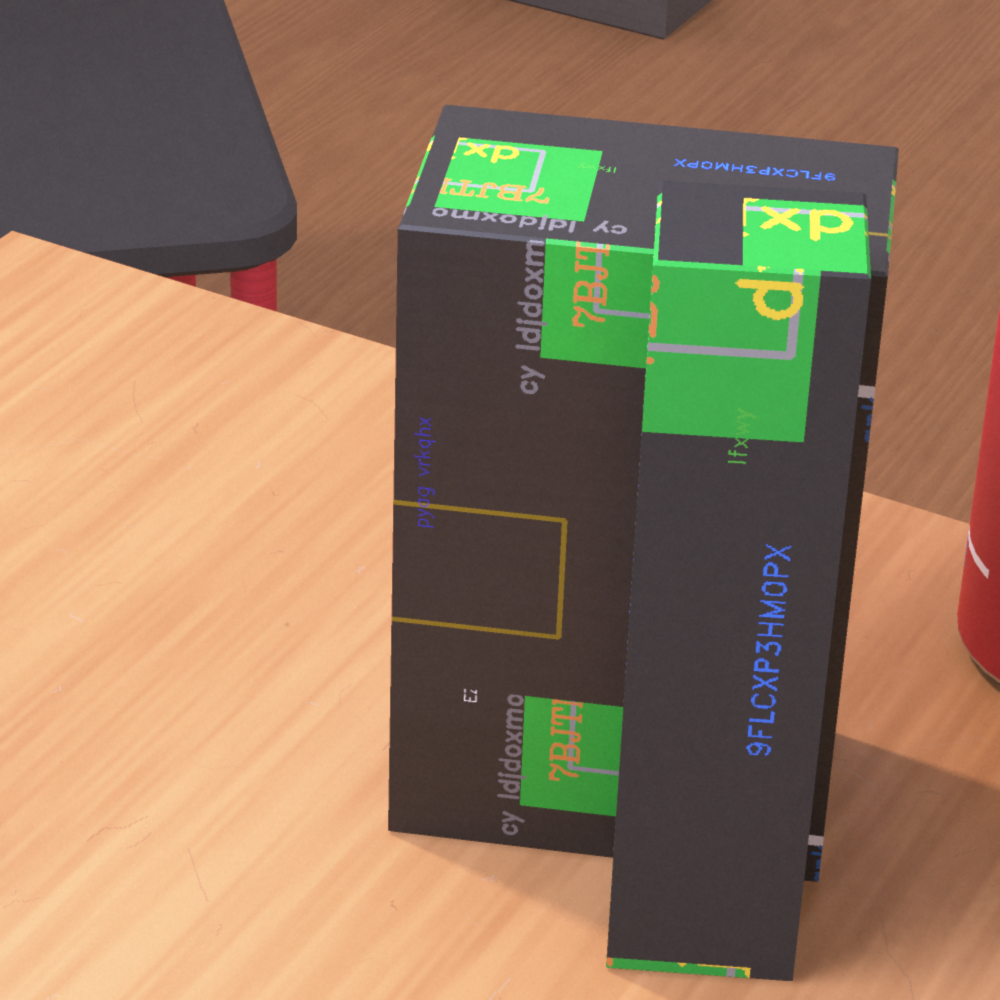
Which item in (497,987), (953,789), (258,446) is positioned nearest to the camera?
(497,987)

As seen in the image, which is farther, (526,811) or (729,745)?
(526,811)

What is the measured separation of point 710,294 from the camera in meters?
0.612

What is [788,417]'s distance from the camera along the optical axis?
0.626m

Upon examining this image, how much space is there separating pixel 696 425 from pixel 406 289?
0.077 metres

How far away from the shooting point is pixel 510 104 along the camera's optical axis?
301.5cm

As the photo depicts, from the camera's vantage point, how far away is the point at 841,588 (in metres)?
0.691

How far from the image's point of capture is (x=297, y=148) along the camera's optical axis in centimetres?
292.1

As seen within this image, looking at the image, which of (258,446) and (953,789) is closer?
(953,789)

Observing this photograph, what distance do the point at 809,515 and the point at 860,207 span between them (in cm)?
6.4

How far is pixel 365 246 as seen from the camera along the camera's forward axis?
9.069 ft

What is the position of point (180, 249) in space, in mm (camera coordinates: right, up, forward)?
(-187, 146, 1812)

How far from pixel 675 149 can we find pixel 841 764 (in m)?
0.174

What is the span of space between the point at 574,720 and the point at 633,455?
7.5cm

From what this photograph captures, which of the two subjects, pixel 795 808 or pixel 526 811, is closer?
pixel 795 808

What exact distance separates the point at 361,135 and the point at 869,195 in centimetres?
229.9

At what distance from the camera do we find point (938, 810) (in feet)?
2.500

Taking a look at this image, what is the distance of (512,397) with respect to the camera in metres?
0.676

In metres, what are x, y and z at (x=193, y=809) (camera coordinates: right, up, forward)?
(-0.074, -0.075, 0.753)

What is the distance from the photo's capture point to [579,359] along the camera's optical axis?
2.194ft

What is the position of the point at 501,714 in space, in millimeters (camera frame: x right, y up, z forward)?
(0, -50, 723)

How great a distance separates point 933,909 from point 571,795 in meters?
0.089

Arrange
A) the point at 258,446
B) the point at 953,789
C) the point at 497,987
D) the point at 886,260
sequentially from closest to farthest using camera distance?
the point at 886,260 → the point at 497,987 → the point at 953,789 → the point at 258,446
